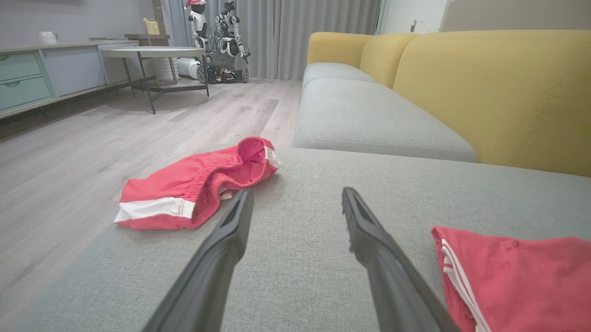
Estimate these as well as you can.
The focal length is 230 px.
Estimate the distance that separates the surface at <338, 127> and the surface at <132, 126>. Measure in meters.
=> They're about 1.571 m apart.
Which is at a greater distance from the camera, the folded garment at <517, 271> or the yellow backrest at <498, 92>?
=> The more distant is the yellow backrest.
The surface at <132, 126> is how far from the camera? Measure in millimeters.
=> Close to 1571 mm.
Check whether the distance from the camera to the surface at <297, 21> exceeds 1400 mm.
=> Yes
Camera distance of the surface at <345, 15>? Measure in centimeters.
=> Roughly 320.3 cm.
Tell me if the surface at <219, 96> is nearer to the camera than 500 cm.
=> Yes
